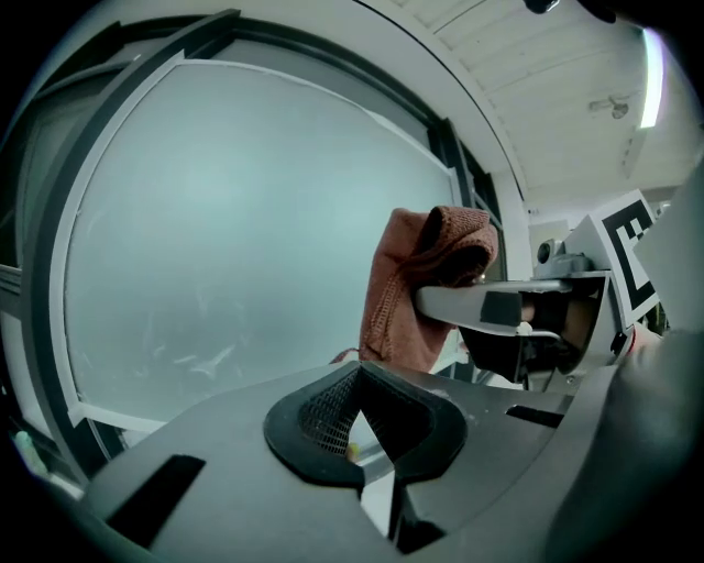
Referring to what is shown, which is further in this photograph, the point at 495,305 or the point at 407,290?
the point at 407,290

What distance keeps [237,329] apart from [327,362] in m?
0.26

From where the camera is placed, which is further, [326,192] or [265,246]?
[326,192]

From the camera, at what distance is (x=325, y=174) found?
0.47 meters

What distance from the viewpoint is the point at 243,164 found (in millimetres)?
345

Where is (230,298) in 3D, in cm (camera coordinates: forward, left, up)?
(33.0, 28.5, -4.2)

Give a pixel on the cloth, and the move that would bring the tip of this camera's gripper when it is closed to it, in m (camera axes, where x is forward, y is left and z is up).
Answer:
(414, 287), offset (0.008, -0.036, 0.048)

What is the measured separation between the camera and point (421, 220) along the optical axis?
10.6 centimetres

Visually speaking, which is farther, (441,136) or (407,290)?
(441,136)

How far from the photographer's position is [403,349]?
0.347ft

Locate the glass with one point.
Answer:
[242, 243]

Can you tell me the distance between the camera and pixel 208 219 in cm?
30.6

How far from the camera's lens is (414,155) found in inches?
29.18

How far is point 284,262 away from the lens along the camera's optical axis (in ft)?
1.32

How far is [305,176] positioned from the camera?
1.435ft

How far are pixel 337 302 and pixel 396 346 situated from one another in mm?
378

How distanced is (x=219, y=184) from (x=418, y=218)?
18.90 inches

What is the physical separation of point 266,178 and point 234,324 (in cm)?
38.6

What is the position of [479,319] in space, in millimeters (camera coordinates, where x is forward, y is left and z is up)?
(85, -75, -24)
